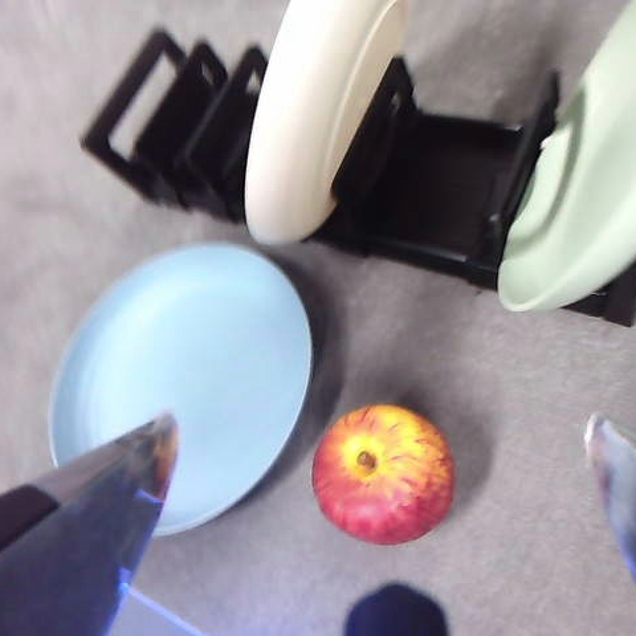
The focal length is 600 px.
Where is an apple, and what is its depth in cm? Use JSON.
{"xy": [383, 472], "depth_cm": 29.4}
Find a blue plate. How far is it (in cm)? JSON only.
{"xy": [179, 378], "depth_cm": 42.5}
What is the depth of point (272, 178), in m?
0.288
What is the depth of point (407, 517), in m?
0.289
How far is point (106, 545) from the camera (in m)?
0.102
